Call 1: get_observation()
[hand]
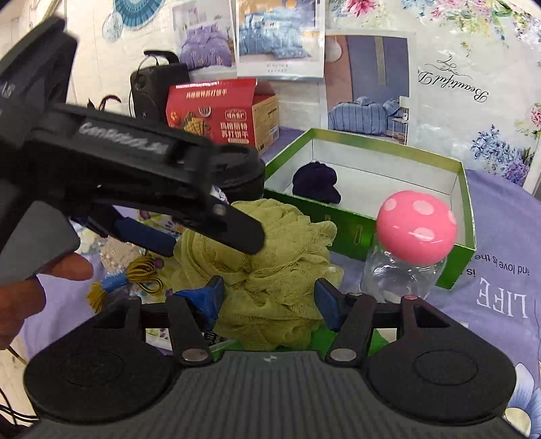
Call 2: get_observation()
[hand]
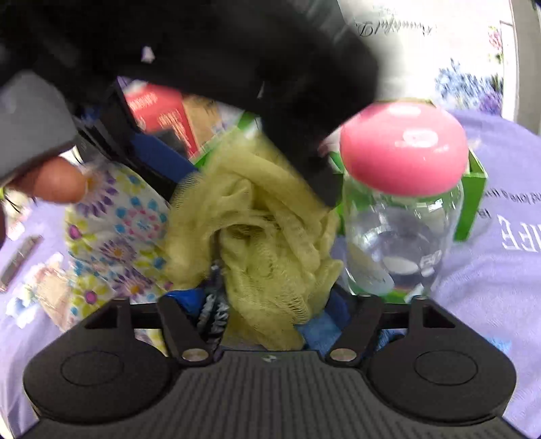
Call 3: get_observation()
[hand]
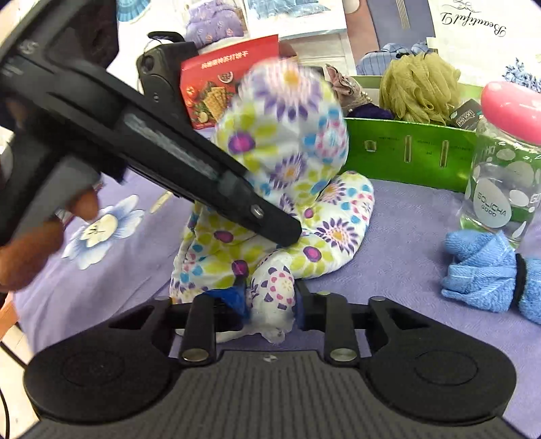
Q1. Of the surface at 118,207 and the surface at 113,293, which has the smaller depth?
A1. surface at 113,293

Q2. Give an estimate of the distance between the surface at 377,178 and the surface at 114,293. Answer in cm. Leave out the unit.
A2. 27.8

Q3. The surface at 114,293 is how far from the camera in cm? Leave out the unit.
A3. 18.5

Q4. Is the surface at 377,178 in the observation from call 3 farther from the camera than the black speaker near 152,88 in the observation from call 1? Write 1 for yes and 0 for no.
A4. 0

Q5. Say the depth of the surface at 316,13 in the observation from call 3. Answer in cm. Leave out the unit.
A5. 34.9

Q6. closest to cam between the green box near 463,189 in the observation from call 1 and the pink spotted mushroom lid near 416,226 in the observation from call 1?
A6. pink spotted mushroom lid

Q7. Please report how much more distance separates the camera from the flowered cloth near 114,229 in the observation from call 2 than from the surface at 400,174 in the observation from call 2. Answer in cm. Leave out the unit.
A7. 5.1

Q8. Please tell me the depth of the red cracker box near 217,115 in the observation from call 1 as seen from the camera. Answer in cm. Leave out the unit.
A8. 46.4

